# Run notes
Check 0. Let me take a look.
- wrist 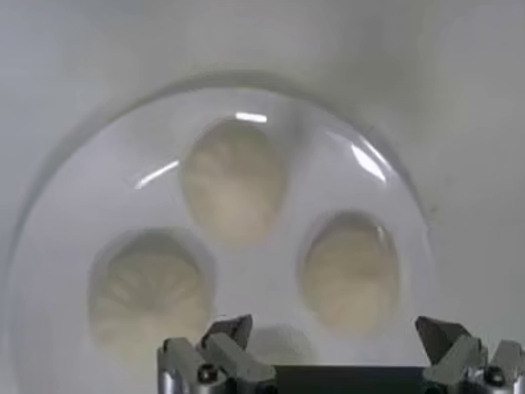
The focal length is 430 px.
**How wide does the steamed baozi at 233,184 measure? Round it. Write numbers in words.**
nine centimetres

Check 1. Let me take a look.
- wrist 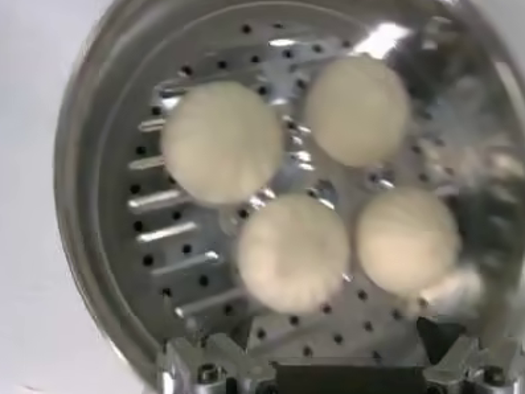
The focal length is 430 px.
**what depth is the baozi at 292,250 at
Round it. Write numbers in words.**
twenty-six centimetres

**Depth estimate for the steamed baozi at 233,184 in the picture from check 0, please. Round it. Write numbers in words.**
thirty-three centimetres

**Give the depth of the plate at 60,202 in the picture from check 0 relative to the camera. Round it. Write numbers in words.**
twenty-nine centimetres

